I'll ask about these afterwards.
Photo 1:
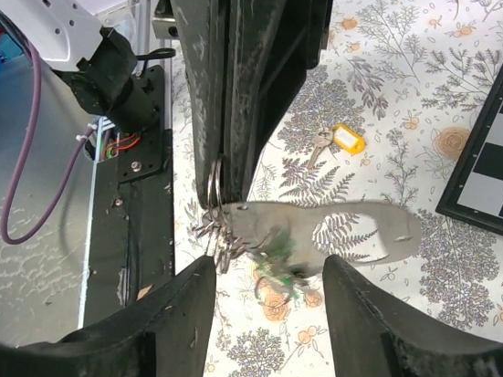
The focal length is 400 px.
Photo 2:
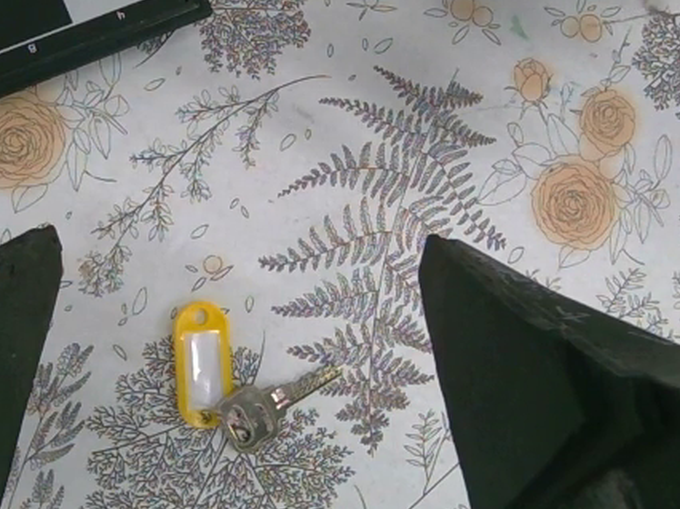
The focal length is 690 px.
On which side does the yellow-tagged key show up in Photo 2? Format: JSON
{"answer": "left"}
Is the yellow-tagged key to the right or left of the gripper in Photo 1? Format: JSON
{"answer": "right"}
